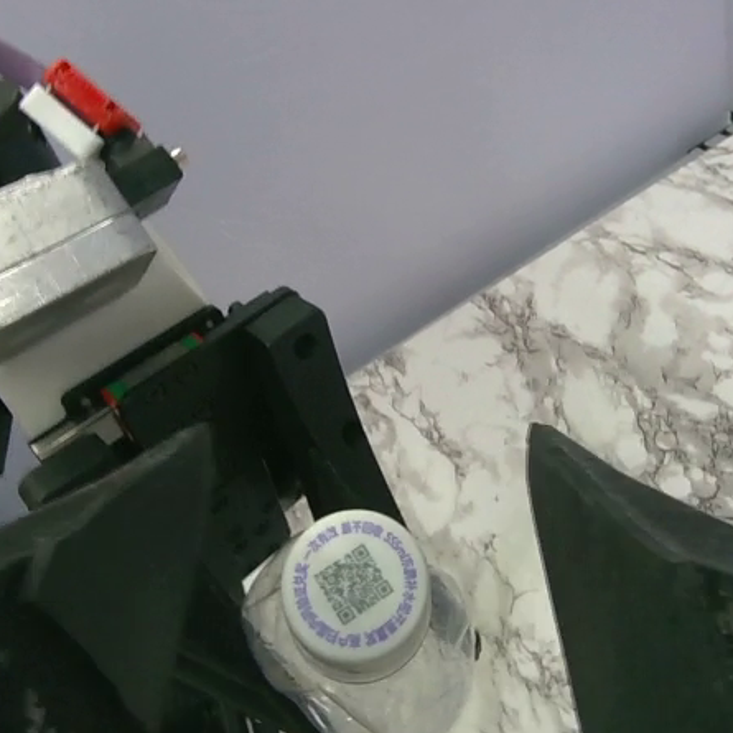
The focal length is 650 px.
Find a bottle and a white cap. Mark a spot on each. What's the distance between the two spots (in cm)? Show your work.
Bottle: pixel (359, 631), depth ≈ 11.9 cm
White cap: pixel (356, 583), depth ≈ 12.3 cm
Gap across the image ≈ 0.8 cm
Depth gap = 12.3 - 11.9 = 0.4 cm
Total distance = √(gap across the image² + depth gap²) = √(0.8² + 0.4²) = 0.9 cm
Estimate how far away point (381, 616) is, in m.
0.121
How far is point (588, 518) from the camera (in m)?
0.099
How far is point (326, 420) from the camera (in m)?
0.194
